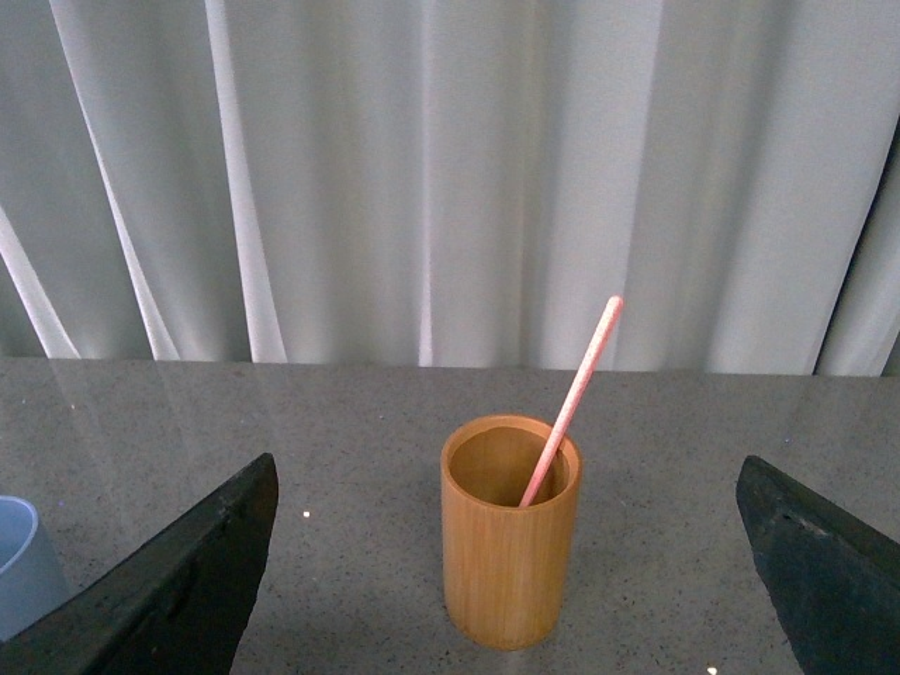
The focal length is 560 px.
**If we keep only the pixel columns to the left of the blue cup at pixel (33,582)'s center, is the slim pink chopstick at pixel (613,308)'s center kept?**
no

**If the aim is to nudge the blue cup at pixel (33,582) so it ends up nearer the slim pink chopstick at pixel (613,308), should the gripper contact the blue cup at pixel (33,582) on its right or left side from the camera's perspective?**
left

